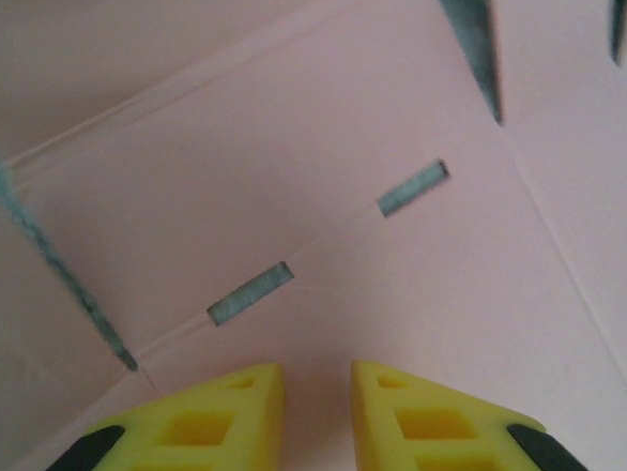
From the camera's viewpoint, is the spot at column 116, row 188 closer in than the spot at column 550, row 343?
Yes.

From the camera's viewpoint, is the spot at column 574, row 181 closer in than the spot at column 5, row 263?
No.

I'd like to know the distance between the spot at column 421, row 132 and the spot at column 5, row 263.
9.4 cm.

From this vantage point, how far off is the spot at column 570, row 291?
11.2 cm.

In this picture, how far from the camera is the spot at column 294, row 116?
9.4 cm.

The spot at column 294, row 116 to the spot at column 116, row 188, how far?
4.1 cm.

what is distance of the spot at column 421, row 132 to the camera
10.1 cm.

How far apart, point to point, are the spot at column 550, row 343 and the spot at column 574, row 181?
4.3 cm.

